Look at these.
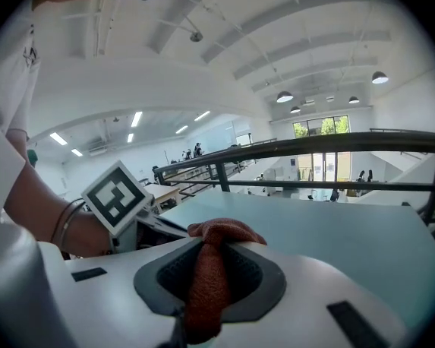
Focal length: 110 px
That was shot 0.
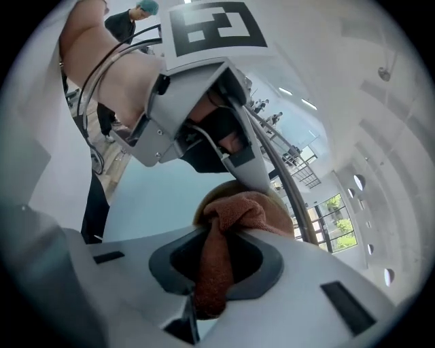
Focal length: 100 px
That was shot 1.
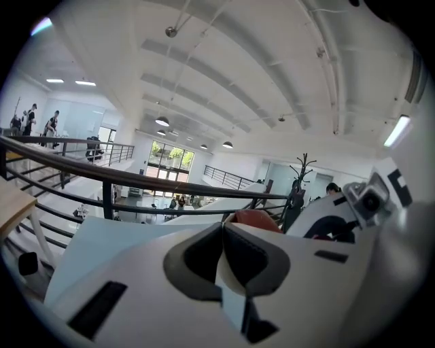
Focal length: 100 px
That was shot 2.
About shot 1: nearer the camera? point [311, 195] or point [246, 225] point [246, 225]
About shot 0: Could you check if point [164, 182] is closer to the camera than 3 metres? yep
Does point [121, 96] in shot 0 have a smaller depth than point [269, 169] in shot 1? yep
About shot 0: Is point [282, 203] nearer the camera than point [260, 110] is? yep
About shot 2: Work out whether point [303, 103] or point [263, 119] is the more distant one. point [263, 119]
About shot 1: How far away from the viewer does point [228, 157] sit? 0.10 metres
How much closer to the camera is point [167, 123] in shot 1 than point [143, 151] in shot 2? 5.89 metres
